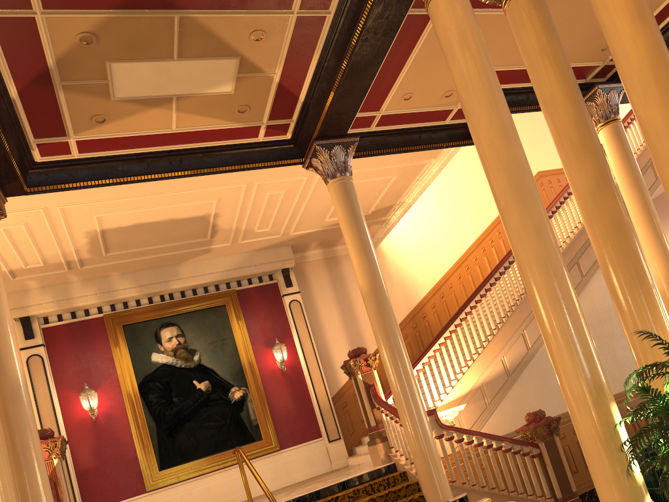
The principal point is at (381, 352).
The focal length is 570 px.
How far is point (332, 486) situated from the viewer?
7725 mm

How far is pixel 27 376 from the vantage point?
396 inches

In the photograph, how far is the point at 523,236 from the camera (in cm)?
444

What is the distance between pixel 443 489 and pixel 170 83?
5593mm

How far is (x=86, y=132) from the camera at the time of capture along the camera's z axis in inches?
251

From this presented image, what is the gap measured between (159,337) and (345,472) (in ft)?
15.4

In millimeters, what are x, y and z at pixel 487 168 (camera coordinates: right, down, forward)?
(859, -1485, 4605)

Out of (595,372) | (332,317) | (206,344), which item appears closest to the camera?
(595,372)

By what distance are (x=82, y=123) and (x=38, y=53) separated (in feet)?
3.63

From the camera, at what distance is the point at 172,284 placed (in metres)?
11.0

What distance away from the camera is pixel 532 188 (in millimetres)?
4480

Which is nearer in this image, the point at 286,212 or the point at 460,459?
the point at 460,459

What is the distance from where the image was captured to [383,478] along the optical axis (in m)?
7.69

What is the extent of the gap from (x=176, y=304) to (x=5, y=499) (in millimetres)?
8844

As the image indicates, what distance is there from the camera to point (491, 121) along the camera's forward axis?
14.9ft

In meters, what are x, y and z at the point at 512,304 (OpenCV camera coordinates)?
(2.28, -0.81, 9.75)

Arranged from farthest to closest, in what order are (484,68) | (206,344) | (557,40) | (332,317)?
(332,317)
(206,344)
(557,40)
(484,68)

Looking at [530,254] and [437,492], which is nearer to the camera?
[530,254]

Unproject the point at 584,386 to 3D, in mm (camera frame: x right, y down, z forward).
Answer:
(1543, 258, 4261)

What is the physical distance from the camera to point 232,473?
1097 cm

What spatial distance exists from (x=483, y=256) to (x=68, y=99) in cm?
1045

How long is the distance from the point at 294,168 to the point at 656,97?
19.5 ft

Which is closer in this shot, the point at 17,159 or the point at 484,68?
the point at 484,68
